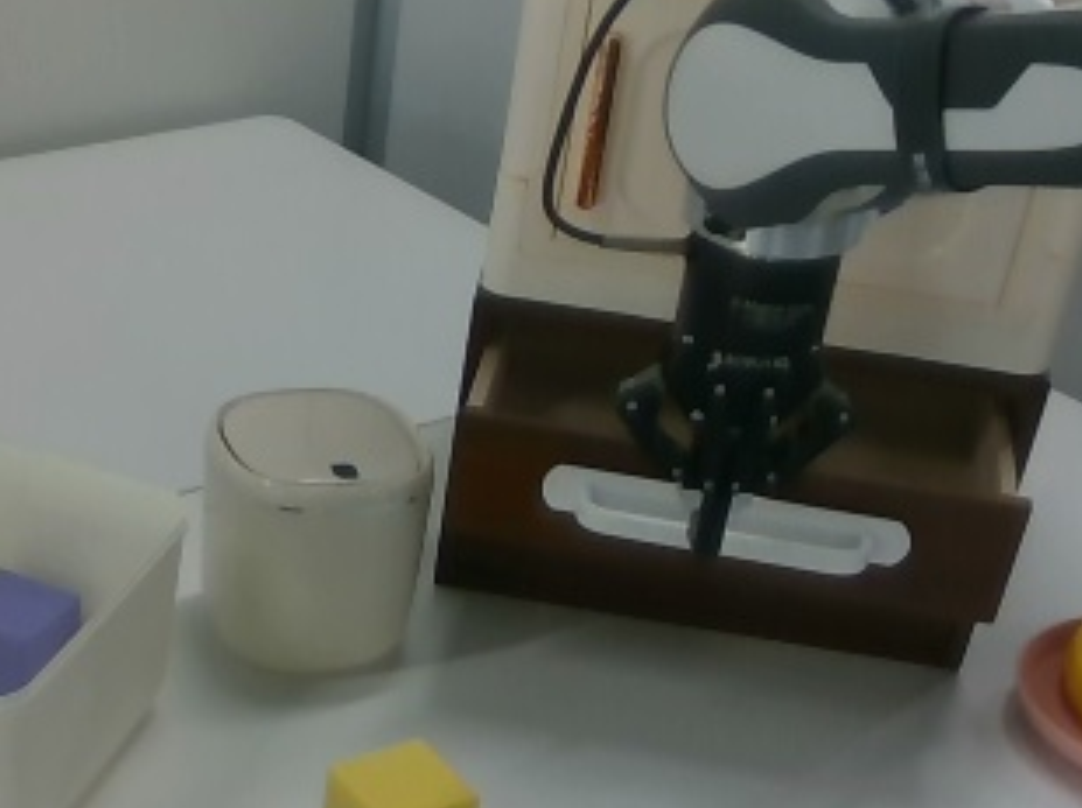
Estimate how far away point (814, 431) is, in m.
1.09
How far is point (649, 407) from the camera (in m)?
1.08
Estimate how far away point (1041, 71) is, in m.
0.75
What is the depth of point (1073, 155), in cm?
75.0
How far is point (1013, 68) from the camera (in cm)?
75.8
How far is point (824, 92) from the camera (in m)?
0.82
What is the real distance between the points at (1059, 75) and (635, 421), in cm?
36.5
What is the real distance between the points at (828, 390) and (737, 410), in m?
0.05
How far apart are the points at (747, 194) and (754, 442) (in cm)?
23.5
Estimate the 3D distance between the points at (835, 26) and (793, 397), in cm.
28.4
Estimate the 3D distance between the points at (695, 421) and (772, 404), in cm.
4.0
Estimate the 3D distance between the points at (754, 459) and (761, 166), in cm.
26.2
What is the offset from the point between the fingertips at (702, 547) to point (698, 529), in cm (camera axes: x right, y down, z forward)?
-0.5, -0.8, -1.8
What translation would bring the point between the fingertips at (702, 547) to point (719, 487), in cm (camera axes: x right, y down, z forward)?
0.6, -3.0, -1.9
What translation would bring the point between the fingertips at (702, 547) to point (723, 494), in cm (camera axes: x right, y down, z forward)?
0.7, -2.6, -2.4
